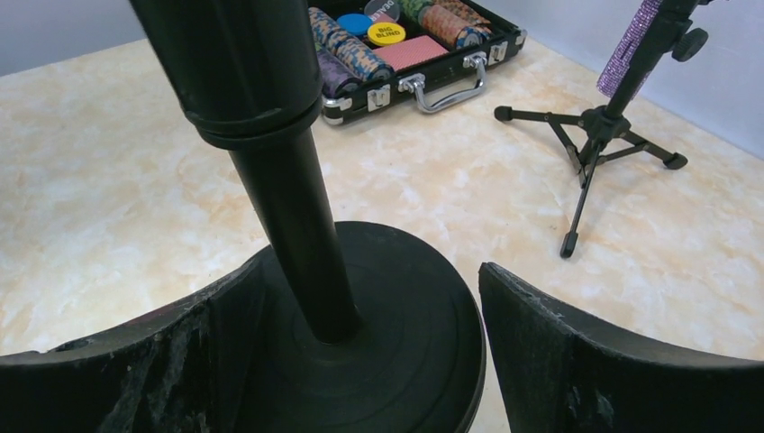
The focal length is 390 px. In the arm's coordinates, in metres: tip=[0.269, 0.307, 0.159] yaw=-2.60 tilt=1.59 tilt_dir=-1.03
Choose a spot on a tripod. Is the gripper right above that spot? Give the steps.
Tripod: at (600, 121)
Spot straight below the gripper: (371, 272)
Offset right in the image ≈ 0.200 m
Offset up in the image ≈ 0.205 m
Image right, in the arm's axes = (cos(yaw), sin(yaw)) = (cos(-2.60), sin(-2.60)) = (-0.857, -0.516)
Image up, in the arm's axes = (-sin(yaw), cos(yaw)) = (0.516, -0.857)
Move = offset right × image right + offset up × image up = 0.200 × (-0.857, -0.516) + 0.205 × (0.516, -0.857) = (-0.066, -0.279) m
Goal = tip + move = (0.269, 0.307) + (-0.066, -0.279) = (0.203, 0.028) m
Length of the move = √((-0.066)² + (-0.279)²) = 0.287 m
Lined up (within 0.02 m)? 0.287 ≥ 0.02, so no
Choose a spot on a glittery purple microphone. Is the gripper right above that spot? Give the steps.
Glittery purple microphone: at (619, 60)
Spot straight below the gripper: (371, 272)
Offset right in the image ≈ 0.227 m
Offset up in the image ≈ 0.263 m
Image right, in the arm's axes = (cos(yaw), sin(yaw)) = (cos(-2.60), sin(-2.60)) = (-0.857, -0.516)
Image up, in the arm's axes = (-sin(yaw), cos(yaw)) = (0.516, -0.857)
Move = offset right × image right + offset up × image up = 0.227 × (-0.857, -0.516) + 0.263 × (0.516, -0.857) = (-0.059, -0.343) m
Goal = tip + move = (0.269, 0.307) + (-0.059, -0.343) = (0.210, -0.036) m
Length of the move = √((-0.059)² + (-0.343)²) = 0.348 m
Lined up (within 0.02 m)? 0.348 ≥ 0.02, so no
